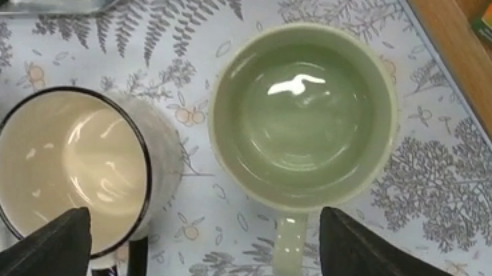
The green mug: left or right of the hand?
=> right
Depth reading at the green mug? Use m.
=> 0.321
